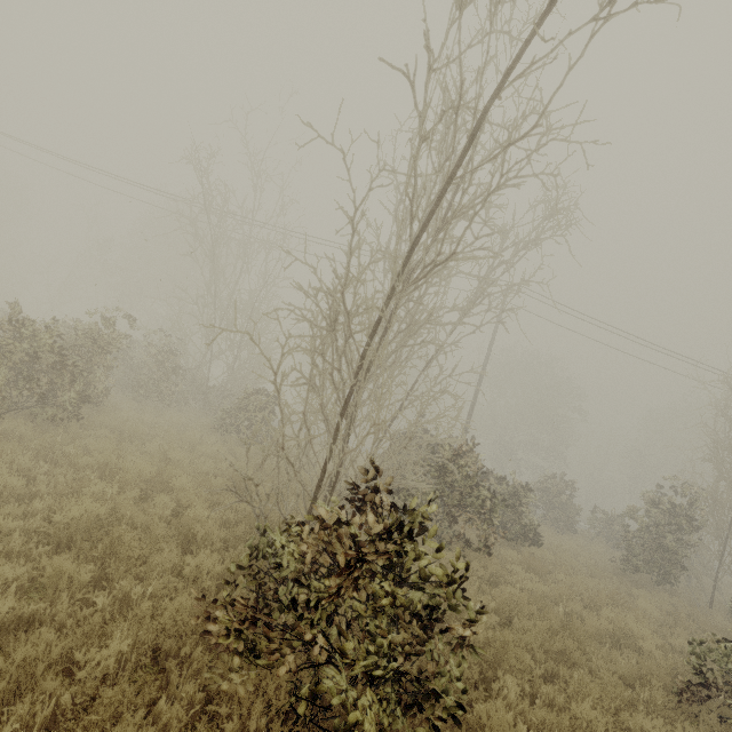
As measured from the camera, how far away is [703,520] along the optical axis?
12.8m

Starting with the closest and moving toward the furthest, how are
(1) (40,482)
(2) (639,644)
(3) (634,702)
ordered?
(3) (634,702), (1) (40,482), (2) (639,644)

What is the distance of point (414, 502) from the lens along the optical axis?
3354 millimetres

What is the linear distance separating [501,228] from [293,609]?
11.0m

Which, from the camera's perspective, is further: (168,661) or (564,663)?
(564,663)

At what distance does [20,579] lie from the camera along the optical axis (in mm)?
4176

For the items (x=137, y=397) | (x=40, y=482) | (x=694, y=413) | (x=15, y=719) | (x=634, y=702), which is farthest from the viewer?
(x=694, y=413)

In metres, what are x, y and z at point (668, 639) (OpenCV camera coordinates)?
(7.36, 6.66, 8.90)

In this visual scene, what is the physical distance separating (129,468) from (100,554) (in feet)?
12.0

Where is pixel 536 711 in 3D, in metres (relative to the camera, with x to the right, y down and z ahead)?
(2.22, 4.48, 4.74)

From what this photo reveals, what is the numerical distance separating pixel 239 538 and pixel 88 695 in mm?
3823

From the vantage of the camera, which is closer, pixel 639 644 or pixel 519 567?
pixel 639 644

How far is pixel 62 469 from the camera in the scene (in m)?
7.12

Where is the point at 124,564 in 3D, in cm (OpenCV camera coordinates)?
(-314, 257, 475)

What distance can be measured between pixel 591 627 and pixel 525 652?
3085mm

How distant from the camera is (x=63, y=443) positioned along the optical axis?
860cm

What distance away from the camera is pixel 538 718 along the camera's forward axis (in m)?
4.51

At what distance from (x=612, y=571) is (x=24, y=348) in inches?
825

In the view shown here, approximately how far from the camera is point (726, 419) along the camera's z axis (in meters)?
13.9

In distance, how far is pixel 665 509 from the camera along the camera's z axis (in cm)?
1318

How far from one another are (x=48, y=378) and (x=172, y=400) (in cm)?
997

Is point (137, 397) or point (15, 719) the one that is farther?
point (137, 397)

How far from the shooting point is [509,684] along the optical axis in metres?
5.04
